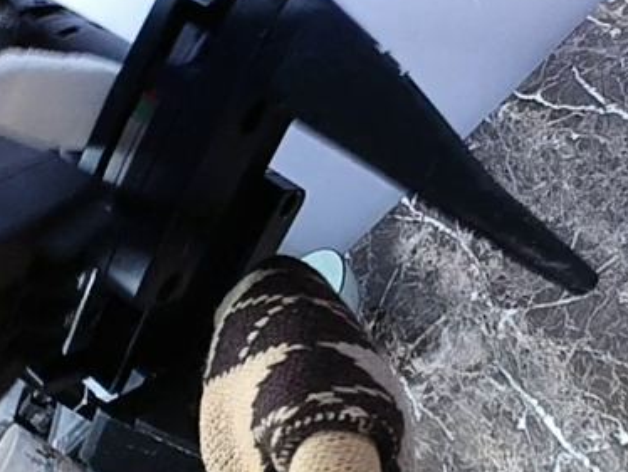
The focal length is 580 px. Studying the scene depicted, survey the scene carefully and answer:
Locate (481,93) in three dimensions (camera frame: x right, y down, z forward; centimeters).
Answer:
(18.3, -15.4, 59.6)

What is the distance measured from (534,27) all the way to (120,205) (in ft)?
1.92

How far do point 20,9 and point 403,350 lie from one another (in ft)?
1.28

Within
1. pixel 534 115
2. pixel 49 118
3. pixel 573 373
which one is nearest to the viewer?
pixel 49 118

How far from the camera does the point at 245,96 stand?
3.90 inches

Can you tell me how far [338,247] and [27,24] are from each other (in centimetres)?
54.5

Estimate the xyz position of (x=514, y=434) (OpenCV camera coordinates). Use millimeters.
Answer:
(124, 126, 332)

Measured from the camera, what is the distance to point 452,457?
1.170ft

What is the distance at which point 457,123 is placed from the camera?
0.61 metres

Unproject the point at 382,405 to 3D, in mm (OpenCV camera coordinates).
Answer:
(10, 27, 87)

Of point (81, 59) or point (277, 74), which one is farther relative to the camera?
point (81, 59)

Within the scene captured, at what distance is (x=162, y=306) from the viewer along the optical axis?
0.13 metres

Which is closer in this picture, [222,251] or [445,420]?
[222,251]

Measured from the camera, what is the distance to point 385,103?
9.6 centimetres

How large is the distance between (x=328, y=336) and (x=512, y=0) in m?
0.57

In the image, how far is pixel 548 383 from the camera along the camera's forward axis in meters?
0.34

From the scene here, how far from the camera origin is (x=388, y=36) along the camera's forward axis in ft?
1.84

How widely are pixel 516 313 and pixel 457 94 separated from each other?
29.0 centimetres

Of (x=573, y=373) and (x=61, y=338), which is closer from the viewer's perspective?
(x=61, y=338)

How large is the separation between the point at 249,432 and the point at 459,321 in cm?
35.9

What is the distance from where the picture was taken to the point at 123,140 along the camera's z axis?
10.7 cm

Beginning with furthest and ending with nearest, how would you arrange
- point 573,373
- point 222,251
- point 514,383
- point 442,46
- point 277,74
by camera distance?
point 442,46 > point 514,383 > point 573,373 > point 222,251 > point 277,74

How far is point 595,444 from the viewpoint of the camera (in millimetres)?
286
